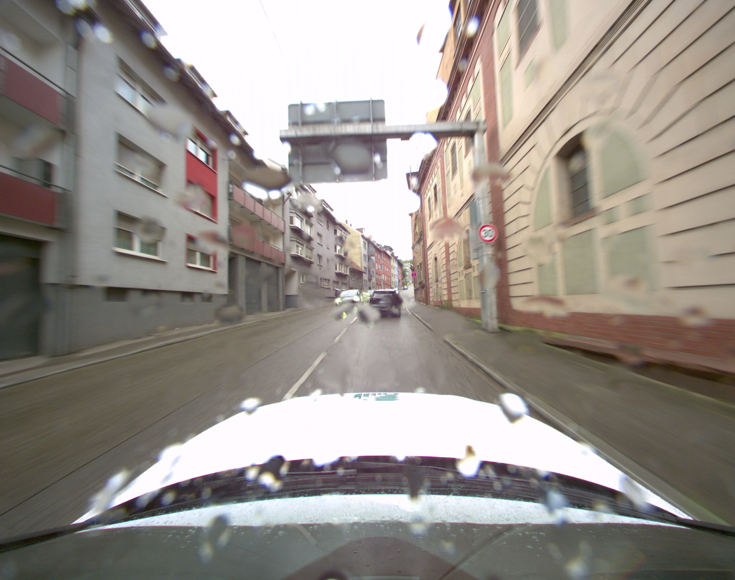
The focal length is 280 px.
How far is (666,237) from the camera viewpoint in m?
3.80

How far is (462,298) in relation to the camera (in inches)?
532

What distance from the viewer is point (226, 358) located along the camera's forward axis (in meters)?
6.51

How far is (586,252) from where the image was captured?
529cm

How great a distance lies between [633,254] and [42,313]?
44.0 ft

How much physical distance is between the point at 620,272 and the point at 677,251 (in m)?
0.93

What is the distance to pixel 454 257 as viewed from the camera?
14.4 m

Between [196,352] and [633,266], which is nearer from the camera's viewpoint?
[633,266]

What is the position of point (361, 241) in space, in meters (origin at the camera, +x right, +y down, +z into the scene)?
(-2.25, -9.80, 58.05)

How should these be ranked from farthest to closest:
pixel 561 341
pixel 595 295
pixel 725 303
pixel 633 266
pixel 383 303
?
1. pixel 383 303
2. pixel 561 341
3. pixel 595 295
4. pixel 633 266
5. pixel 725 303

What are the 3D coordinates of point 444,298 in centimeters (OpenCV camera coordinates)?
(453, 67, 1743)

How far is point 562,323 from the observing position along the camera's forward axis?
6.02 metres

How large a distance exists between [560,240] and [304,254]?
25538mm

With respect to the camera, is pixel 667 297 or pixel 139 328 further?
pixel 139 328

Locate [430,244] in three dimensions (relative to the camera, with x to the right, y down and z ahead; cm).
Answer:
(442, -332, 2101)

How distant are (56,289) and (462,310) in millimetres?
14411

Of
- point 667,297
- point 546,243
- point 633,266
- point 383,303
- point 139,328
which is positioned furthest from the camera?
point 383,303

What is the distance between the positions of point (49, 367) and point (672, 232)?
41.8ft

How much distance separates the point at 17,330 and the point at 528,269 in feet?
43.3

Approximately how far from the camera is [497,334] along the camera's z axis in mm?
8073

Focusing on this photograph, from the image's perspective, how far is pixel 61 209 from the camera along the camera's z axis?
296 inches

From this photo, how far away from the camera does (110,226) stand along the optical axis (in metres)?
9.14
